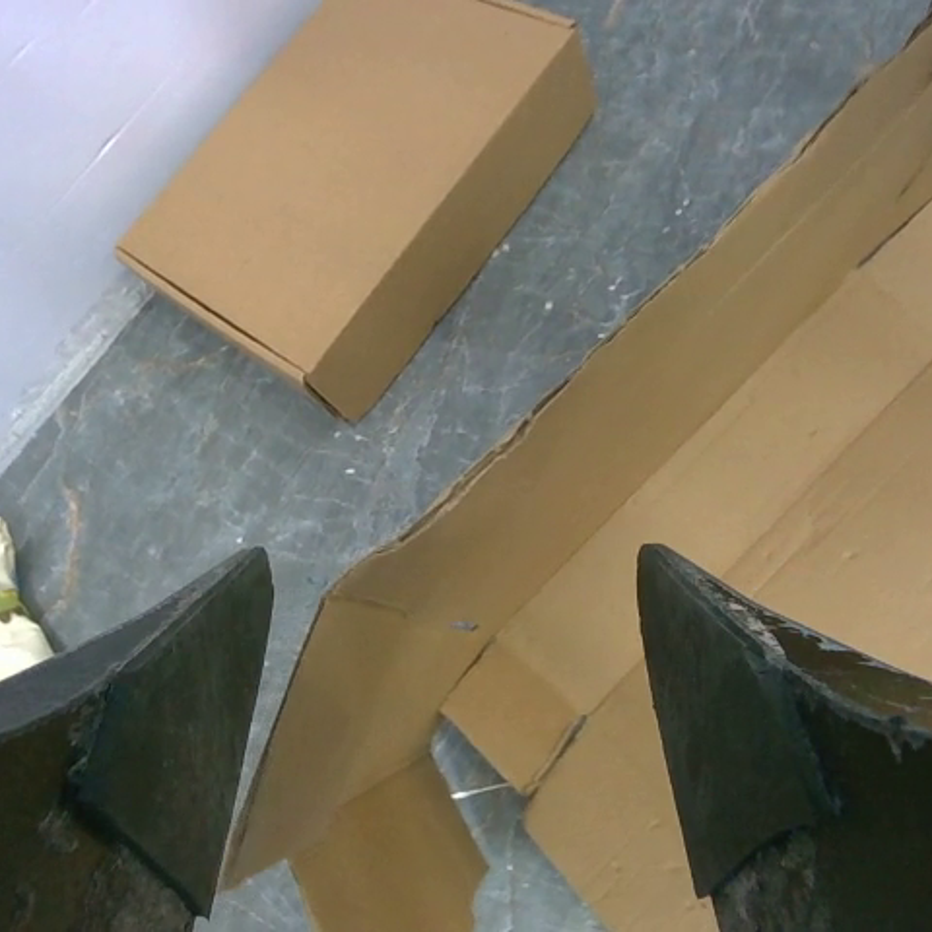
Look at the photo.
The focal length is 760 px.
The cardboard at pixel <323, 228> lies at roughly 0.434 metres from the camera.
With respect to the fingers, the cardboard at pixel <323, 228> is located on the left.
